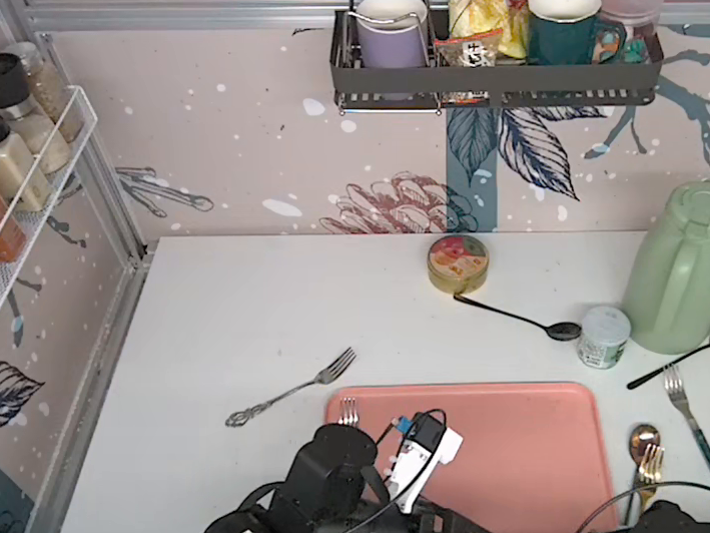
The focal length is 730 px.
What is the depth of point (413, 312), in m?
1.150
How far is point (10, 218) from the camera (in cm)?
76.2
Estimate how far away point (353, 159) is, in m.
1.144
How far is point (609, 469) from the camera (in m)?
0.963
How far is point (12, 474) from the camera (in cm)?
94.9
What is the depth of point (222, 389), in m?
1.046
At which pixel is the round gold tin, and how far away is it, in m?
(457, 265), 1.156 m
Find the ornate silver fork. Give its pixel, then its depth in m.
(321, 379), 1.062 m
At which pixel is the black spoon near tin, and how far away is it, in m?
(558, 330), 1.114 m
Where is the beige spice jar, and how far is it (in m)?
(4, 163), 0.774 m
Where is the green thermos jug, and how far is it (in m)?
(680, 275), 0.919 m
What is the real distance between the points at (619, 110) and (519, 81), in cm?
30.6
